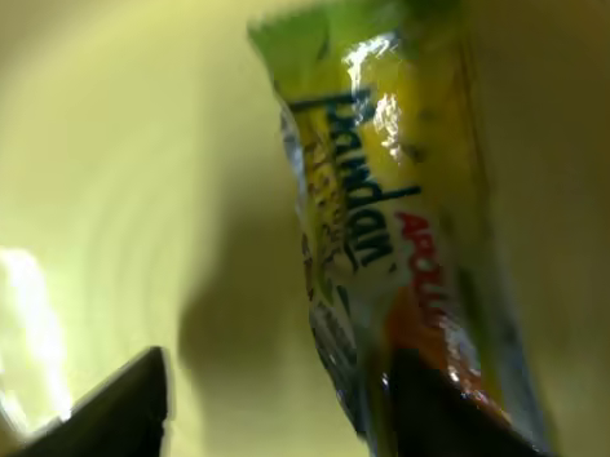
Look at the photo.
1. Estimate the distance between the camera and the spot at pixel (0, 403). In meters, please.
0.096 m.
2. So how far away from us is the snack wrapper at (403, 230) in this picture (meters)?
0.090 m.
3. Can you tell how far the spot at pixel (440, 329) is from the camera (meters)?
0.093 m.
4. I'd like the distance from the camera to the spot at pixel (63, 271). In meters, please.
0.092 m.
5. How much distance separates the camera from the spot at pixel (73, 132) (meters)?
0.085 m.
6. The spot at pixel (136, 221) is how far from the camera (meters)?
0.093 m.
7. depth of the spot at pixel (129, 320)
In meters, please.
0.098 m.
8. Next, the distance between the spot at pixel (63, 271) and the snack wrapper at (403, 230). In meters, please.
0.077 m.
